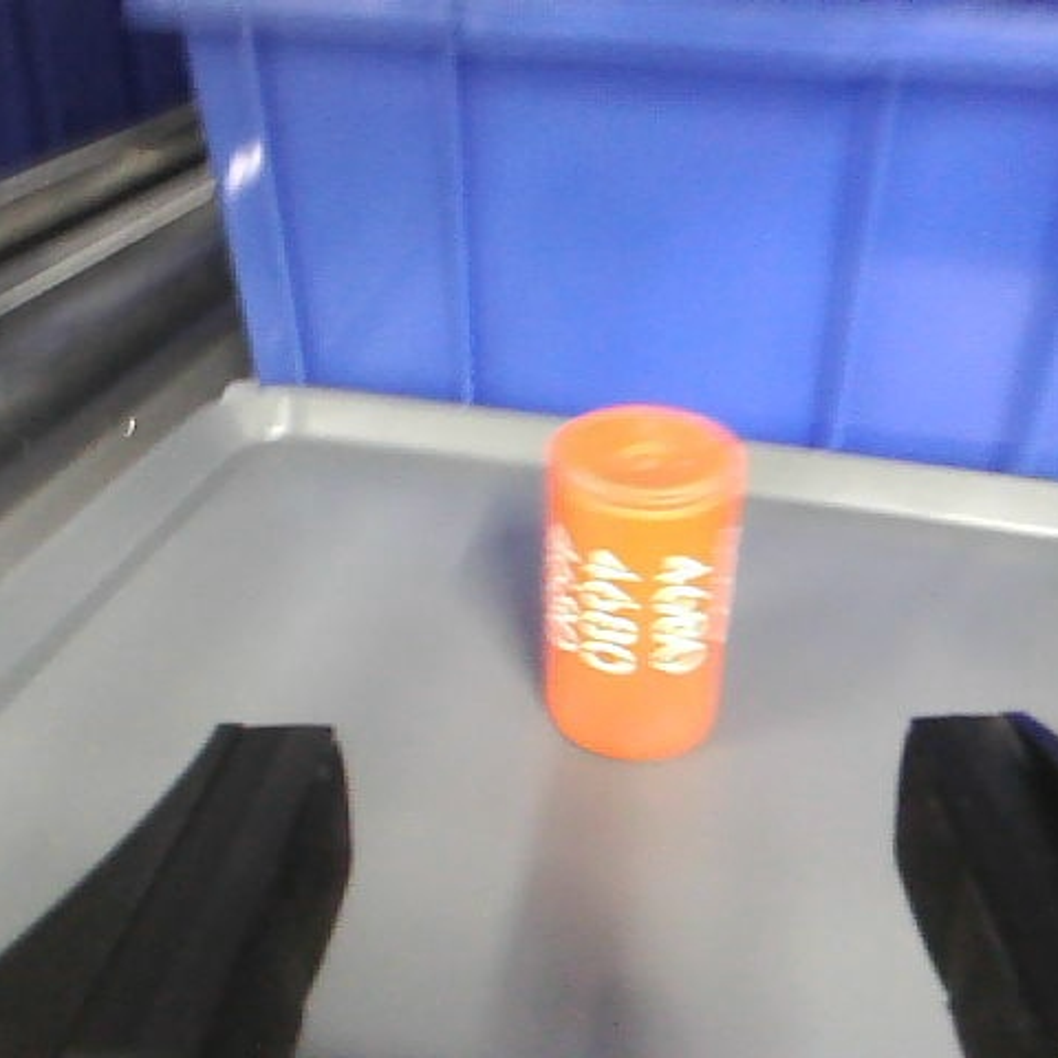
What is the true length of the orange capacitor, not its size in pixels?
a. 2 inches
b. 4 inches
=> b. 4 inches
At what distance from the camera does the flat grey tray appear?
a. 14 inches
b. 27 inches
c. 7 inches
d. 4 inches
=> a. 14 inches
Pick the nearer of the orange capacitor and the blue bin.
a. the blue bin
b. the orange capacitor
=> b. the orange capacitor
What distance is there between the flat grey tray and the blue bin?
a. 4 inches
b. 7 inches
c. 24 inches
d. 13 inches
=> b. 7 inches
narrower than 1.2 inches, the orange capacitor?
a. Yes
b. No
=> b. No
